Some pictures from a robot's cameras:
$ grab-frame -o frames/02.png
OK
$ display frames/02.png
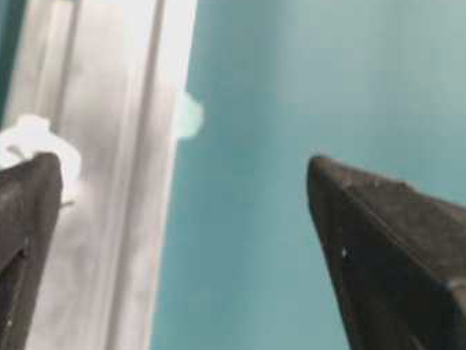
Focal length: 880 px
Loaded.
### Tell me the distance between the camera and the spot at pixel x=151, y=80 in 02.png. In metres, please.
Its depth is about 0.318 metres.

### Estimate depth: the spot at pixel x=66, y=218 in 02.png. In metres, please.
0.292 metres, roughly.

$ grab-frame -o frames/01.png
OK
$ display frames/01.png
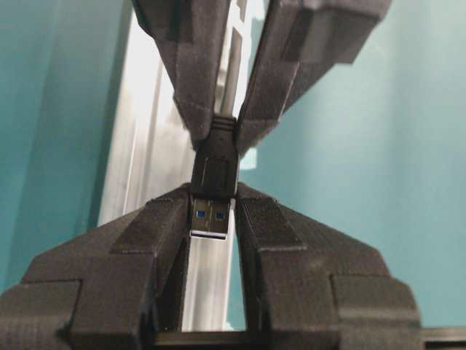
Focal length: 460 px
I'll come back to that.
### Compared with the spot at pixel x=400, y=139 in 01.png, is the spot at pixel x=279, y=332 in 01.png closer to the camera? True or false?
true

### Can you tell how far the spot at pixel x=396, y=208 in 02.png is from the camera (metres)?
Somewhere near 0.114 metres.

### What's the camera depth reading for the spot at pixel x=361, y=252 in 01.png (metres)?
Somewhere near 0.086 metres.

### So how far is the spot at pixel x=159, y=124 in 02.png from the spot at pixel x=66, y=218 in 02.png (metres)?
Best guess: 0.048 metres.

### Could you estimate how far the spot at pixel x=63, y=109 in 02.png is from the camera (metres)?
That's 0.306 metres.

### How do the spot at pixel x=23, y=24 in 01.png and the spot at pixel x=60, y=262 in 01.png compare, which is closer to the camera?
The closer one is the spot at pixel x=60, y=262 in 01.png.

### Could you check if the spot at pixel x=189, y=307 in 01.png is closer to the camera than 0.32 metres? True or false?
true

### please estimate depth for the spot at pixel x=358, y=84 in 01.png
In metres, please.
0.263 metres.

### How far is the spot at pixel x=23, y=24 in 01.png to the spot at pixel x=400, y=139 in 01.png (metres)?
My estimate is 0.216 metres.

